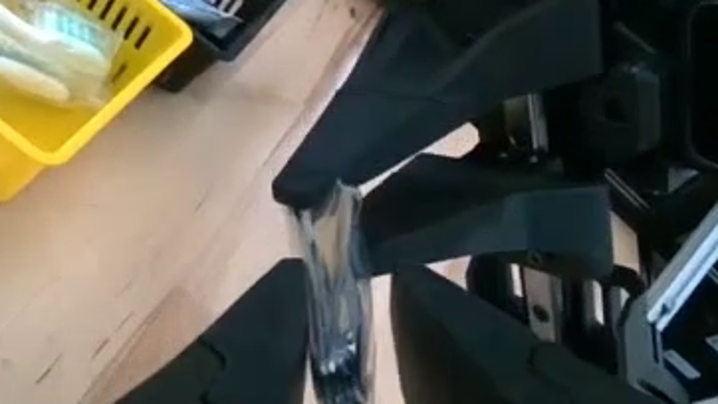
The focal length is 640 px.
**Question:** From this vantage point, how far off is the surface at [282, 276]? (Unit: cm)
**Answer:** 9.8 cm

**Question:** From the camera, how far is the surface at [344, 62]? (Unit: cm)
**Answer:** 46.6 cm

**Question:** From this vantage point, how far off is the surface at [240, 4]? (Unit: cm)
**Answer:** 37.8 cm

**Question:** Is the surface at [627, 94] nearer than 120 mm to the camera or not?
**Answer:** No

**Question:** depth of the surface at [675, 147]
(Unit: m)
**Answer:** 0.167 m

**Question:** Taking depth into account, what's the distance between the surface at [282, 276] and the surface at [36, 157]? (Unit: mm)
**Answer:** 146 mm

